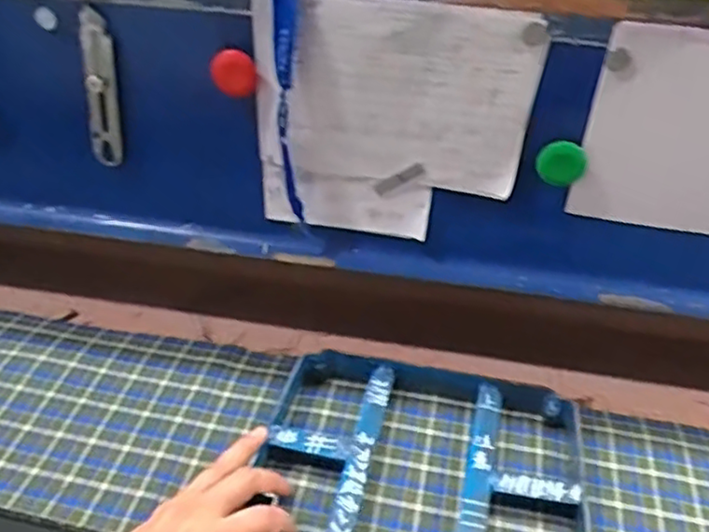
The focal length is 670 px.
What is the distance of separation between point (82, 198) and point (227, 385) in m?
0.46

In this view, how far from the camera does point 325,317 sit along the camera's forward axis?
898 mm

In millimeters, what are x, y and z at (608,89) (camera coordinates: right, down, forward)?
(198, -138, 525)

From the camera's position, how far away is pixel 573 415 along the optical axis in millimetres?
591

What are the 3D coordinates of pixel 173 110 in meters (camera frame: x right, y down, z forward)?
(-0.173, -0.148, 0.644)

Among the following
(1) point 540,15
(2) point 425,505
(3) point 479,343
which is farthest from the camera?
(3) point 479,343

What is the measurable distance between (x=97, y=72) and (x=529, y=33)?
14.37 inches

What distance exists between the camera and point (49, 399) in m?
0.64

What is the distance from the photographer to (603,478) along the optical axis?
0.58 meters

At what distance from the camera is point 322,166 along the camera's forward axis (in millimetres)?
607

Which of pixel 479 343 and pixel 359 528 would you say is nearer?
pixel 359 528

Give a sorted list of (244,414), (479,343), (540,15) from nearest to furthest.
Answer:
(540,15) → (244,414) → (479,343)

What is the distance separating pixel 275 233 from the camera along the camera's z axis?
66.0 centimetres

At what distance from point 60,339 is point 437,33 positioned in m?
0.49

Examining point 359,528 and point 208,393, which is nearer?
point 359,528

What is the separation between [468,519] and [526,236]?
25.1cm

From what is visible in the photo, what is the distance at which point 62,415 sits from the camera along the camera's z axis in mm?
620

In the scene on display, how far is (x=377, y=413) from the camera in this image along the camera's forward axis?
0.60 metres

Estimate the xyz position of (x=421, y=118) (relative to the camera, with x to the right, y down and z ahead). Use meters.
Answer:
(0.055, -0.123, 0.561)

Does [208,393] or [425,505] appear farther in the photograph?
[208,393]

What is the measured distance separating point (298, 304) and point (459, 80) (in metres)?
0.43

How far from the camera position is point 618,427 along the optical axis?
24.46 inches

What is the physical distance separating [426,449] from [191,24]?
0.42 m
